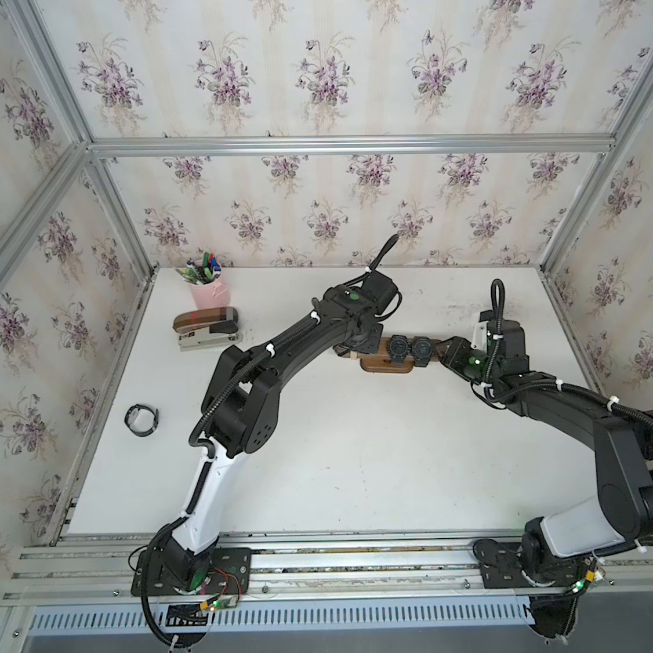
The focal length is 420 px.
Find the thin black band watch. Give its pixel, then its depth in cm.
(131, 413), 89.9 cm
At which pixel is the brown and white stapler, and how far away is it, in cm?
(210, 327), 102.2 cm
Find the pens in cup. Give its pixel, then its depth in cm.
(205, 272), 103.4 cm
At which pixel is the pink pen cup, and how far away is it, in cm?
(213, 294), 104.9 cm
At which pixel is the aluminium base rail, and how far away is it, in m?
(422, 563), 0.755 m
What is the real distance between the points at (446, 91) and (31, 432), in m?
1.074
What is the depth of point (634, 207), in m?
0.943
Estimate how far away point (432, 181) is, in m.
1.070
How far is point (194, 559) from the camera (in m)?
0.628
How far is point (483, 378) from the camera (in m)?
0.784
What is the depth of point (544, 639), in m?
0.679
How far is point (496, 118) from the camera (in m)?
0.950
